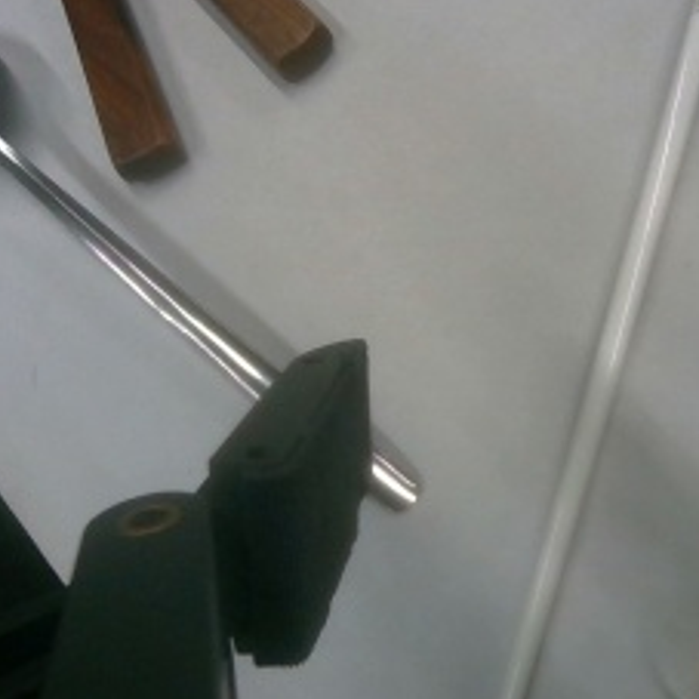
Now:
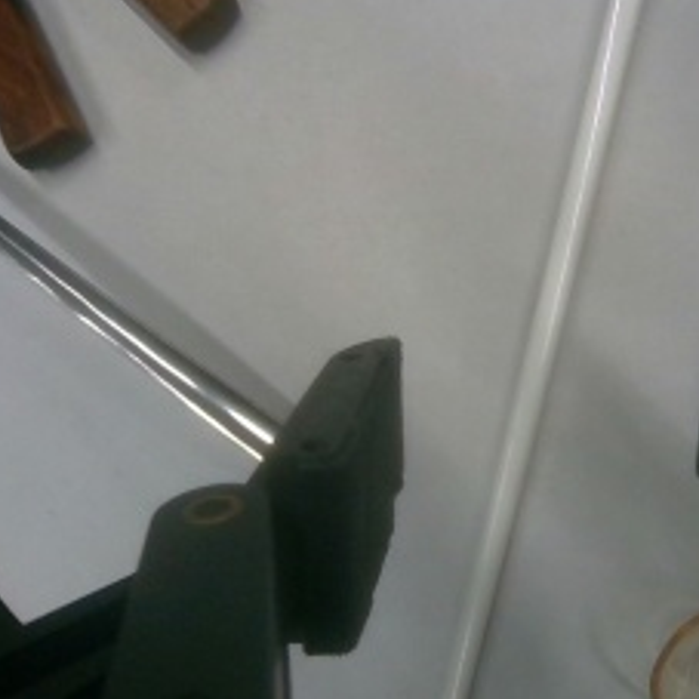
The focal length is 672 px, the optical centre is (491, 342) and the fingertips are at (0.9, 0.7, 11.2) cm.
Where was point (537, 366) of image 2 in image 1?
[603, 386]
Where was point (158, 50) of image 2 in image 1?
[255, 78]
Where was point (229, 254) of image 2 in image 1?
[309, 266]
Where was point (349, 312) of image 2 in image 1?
[420, 327]
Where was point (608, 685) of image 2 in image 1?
out of view
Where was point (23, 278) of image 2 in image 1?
[114, 279]
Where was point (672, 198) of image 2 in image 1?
out of view
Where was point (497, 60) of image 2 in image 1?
[572, 99]
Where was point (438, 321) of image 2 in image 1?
[507, 339]
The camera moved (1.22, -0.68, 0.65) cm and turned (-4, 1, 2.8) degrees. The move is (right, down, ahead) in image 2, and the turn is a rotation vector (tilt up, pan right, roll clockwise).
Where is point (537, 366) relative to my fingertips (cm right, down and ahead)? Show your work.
In image 1: (603, 386)
Lens distortion: small
With the camera's turn undone = (603, 386) rotated by (4, -1, -2.8) degrees = (592, 334)
Shift in x = 592 − 537 = 55 px
Pixels from centre = 592 − 491 = 101 px
Depth = (focal length × move right − pixels from centre × move ahead) ÷ shift = (672 × 1.22 − 101 × 0.65) ÷ 55 = (819.84 − 65.65) ÷ 55 = 754.19 ÷ 55 = 13.7 cm
Right of the camera = (x − centre x) × depth ÷ focal length = (537 − 491) × 13.7 ÷ 672 = 0.9 cm
Down from the camera = (y − centre y) × depth ÷ focal length = (366 − 342) × 13.7 ÷ 672 = 0.5 cm
From the fingertips = (right, down, depth) − fingertips = (0.9, 0.5, 13.7) − (0.9, 0.7, 11.2) = (0.0, -0.2, 2.5) cm
Is that point where the fingertips would close? no
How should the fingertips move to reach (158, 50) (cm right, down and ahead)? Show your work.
In image 1: (255, 78)
Lens distortion: small
With the camera's turn undone = (255, 78) rotated by (4, -1, -2.8) degrees = (220, 33)
Shift in x = 220 − 158 = 62 px
Pixels from centre = 220 − 491 = -271 px
Depth = (focal length × move right − pixels from centre × move ahead) ÷ shift = (672 × 1.22 − (-271) × 0.65) ÷ 62 = (819.84 − (-176.15)) ÷ 62 = 995.99 ÷ 62 = 16.1 cm
Right of the camera ≈ -8.1 cm
Down from the camera ≈ -7.1 cm
From the fingertips = (right, down, depth) − fingertips = (-8.1, -7.1, 16.1) − (0.9, 0.7, 11.2) = (-9.0, -7.8, 4.9) cm
Is that point where the fingertips would close? no
